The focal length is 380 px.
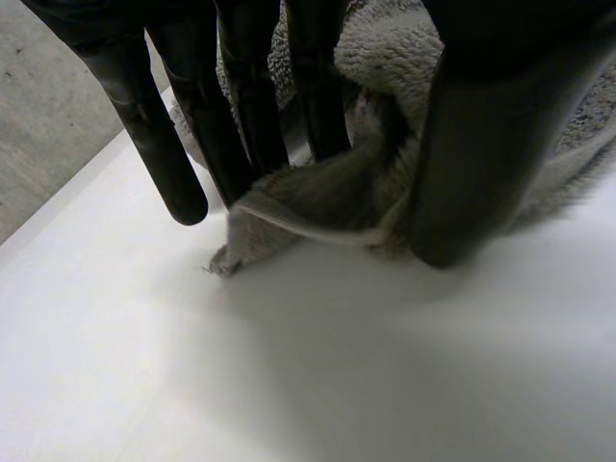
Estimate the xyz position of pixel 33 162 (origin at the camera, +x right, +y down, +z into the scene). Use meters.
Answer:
(-0.411, -0.107, 0.558)

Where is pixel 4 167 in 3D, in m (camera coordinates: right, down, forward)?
(-0.433, -0.094, 0.532)

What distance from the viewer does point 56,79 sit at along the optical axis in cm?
58.1

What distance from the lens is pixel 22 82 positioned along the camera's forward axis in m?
0.549

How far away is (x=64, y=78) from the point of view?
0.590 metres

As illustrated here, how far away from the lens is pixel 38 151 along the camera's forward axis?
563mm

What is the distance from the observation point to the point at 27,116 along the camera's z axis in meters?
0.553

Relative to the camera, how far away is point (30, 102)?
1.825 feet

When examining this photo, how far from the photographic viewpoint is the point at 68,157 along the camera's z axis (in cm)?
59.4

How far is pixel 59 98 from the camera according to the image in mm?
584

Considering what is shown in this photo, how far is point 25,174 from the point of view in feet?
1.807
